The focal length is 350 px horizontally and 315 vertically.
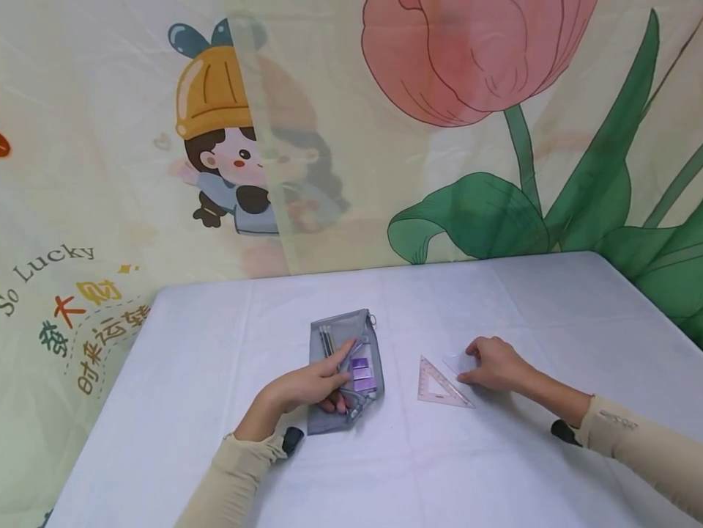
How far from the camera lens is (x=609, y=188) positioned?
0.687 metres

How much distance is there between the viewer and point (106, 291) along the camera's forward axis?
26.32 inches

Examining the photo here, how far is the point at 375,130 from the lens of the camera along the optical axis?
513mm

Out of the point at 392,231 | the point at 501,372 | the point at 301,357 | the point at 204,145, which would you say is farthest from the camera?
the point at 392,231

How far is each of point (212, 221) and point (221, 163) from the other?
0.461ft

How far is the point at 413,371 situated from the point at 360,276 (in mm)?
272

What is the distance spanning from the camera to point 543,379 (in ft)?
1.485

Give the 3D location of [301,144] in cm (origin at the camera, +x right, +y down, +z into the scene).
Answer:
(-7.5, -20.1, 52.2)

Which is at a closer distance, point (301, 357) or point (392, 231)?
point (301, 357)

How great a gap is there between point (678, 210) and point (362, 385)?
661 mm

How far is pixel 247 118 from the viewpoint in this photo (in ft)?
1.620

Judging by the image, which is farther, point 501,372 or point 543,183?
point 543,183

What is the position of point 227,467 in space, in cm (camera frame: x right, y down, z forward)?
(-13.8, 25.2, 38.6)

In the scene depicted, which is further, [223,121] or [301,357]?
[301,357]

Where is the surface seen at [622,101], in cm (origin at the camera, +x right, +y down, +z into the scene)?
(41.1, -27.4, 51.8)

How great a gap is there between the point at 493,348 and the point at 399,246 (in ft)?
0.973

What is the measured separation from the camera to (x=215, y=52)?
1.453ft

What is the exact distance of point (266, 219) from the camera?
63.4 cm

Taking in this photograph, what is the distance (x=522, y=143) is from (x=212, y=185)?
513mm

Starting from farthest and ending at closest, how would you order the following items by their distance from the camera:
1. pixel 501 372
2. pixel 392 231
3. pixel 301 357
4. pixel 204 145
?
pixel 392 231, pixel 301 357, pixel 204 145, pixel 501 372

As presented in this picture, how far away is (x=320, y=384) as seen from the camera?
46.5 centimetres

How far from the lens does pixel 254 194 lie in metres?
0.595

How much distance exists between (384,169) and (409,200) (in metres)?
0.085
